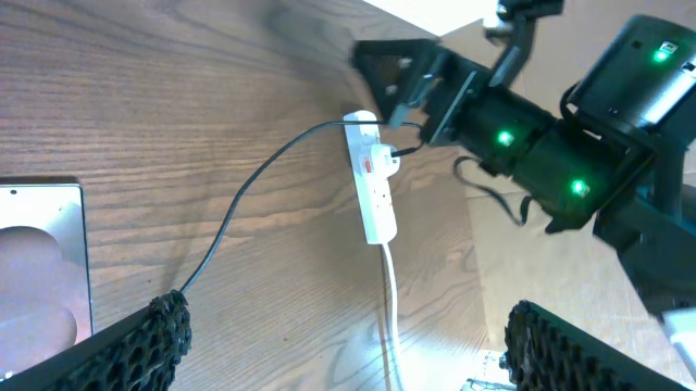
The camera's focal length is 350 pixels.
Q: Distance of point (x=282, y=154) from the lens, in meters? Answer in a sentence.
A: The camera sees point (x=282, y=154) at a depth of 0.438m.
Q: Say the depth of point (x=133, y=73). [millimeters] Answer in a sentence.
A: The estimated depth of point (x=133, y=73) from the camera is 314mm.
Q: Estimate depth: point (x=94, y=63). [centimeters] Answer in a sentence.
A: Point (x=94, y=63) has a depth from the camera of 29.1cm.
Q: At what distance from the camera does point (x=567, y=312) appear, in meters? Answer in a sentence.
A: Measured from the camera, point (x=567, y=312) is 0.792m away.
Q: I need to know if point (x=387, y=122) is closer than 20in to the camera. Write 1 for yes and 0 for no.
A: 1
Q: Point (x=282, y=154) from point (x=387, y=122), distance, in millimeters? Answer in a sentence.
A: Point (x=387, y=122) lies at a distance from point (x=282, y=154) of about 206mm.
